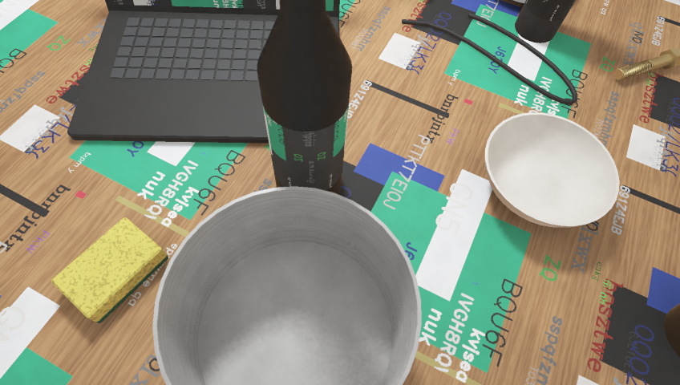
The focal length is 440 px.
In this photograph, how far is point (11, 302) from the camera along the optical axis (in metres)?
0.433

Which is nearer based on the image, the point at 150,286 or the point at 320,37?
the point at 320,37

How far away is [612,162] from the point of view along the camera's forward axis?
487 millimetres

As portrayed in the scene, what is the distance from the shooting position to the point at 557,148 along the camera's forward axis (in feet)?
1.740

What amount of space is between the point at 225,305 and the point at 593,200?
414mm

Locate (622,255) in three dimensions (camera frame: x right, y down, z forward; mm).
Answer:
(314, 70, 487)

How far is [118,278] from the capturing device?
1.383 feet

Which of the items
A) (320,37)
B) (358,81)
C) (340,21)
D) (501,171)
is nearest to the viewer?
(320,37)

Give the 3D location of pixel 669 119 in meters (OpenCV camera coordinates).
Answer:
(0.440, -0.098, 0.585)

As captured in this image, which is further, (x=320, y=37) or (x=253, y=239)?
(x=253, y=239)

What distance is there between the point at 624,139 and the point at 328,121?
428mm

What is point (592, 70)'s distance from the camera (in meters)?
0.621

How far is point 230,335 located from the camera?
1.389 feet

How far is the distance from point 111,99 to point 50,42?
155mm

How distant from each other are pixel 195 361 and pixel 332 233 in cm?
17.2

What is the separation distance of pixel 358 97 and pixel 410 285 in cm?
30.4

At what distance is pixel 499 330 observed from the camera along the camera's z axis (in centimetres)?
44.1

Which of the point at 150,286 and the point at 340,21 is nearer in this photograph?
the point at 150,286

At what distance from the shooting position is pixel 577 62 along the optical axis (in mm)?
627

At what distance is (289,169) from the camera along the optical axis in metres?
0.423

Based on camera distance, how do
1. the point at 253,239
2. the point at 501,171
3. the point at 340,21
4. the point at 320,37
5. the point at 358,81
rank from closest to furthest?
the point at 320,37 → the point at 253,239 → the point at 501,171 → the point at 358,81 → the point at 340,21

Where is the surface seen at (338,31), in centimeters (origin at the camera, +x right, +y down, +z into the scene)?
(-0.2, -22.7, 61.9)

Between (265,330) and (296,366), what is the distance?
0.045 m
